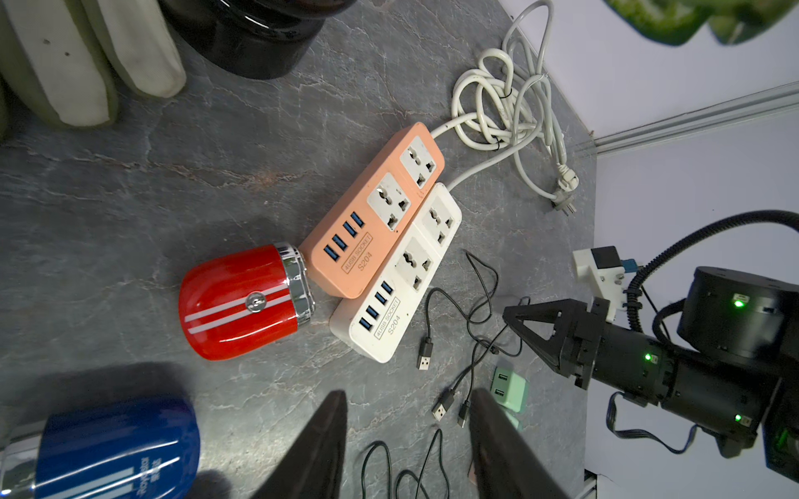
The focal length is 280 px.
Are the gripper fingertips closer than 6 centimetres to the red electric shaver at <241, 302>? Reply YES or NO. NO
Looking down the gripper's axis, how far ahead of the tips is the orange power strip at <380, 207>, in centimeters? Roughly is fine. 15
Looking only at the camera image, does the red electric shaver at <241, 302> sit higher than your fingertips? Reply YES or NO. YES
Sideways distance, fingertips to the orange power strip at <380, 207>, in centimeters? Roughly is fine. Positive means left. 2
